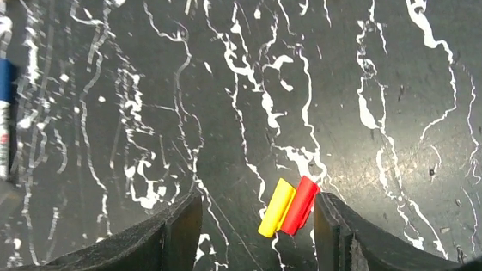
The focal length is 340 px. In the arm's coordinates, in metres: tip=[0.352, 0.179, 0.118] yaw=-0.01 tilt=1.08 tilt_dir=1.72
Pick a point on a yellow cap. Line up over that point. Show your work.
Yellow cap: pixel (283, 195)
Where the gripper would land: (296, 207)
Error right in the image ≈ -0.010 m
Error up in the image ≈ 0.009 m
Image right, in the arm's axes = (cos(yaw), sin(yaw)) = (cos(-0.01), sin(-0.01)) = (1.000, -0.010)
Image up, in the arm's axes = (-sin(yaw), cos(yaw)) = (0.010, 1.000)
Move = error right * image right + error up * image up = -0.010 * (1.000, -0.010) + 0.009 * (0.010, 1.000) = (-0.010, 0.009) m
Goal = tip + move = (0.352, 0.179) + (-0.010, 0.009) = (0.342, 0.188) m
Distance to move = sqrt((-0.010)^2 + 0.009^2) = 0.013 m
Lined up before the move (within 0.02 m)? 0.013 < 0.02, so yes
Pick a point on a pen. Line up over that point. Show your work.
Pen: pixel (6, 92)
Where the gripper would land: (296, 207)
Error right in the image ≈ -0.275 m
Error up in the image ≈ 0.108 m
Image right, in the arm's axes = (cos(yaw), sin(yaw)) = (cos(-0.01), sin(-0.01)) = (1.000, -0.010)
Image up, in the arm's axes = (-sin(yaw), cos(yaw)) = (0.010, 1.000)
Move = error right * image right + error up * image up = -0.275 * (1.000, -0.010) + 0.108 * (0.010, 1.000) = (-0.274, 0.111) m
Goal = tip + move = (0.352, 0.179) + (-0.274, 0.111) = (0.078, 0.290) m
Distance to move = sqrt((-0.274)^2 + 0.111^2) = 0.296 m
Lined up before the move (within 0.02 m)? 0.296 >= 0.02, so no
